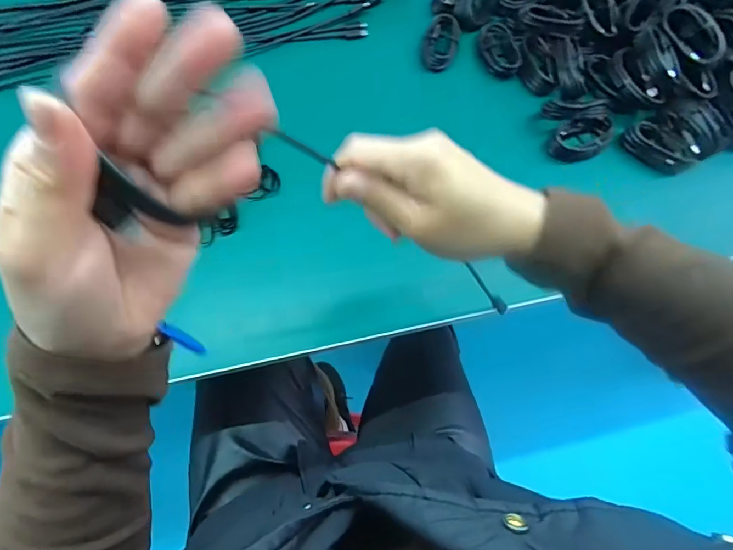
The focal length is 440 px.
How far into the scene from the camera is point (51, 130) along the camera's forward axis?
0.130 metres

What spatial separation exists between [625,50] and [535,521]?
0.507 m

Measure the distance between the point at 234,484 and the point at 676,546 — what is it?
40.1cm

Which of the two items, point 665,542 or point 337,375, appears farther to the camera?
point 337,375

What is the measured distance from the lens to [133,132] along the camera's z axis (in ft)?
0.525

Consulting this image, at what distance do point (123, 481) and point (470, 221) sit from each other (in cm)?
23.5

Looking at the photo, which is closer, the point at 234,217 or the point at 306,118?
the point at 234,217

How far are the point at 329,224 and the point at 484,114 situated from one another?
0.233 m

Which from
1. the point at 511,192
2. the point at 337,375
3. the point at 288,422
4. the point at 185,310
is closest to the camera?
the point at 511,192

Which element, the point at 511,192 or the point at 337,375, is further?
the point at 337,375

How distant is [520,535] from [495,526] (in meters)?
0.011

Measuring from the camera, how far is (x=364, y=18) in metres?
0.535

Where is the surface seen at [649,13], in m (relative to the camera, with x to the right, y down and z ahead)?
(0.316, -0.295, 0.521)

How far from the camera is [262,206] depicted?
0.439 m

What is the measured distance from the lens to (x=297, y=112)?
0.513 metres

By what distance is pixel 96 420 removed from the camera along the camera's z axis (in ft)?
0.677

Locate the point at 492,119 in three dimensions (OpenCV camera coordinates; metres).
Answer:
(0.145, -0.182, 0.527)

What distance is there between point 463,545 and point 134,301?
183 millimetres

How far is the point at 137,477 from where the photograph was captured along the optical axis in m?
0.242

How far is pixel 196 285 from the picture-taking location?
41.4 cm

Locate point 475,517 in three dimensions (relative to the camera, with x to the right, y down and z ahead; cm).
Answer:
(5.0, 11.5, 21.4)

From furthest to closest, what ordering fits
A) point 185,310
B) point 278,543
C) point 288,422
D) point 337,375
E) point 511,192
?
point 337,375
point 288,422
point 185,310
point 511,192
point 278,543

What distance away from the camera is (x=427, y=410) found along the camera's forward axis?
622 mm
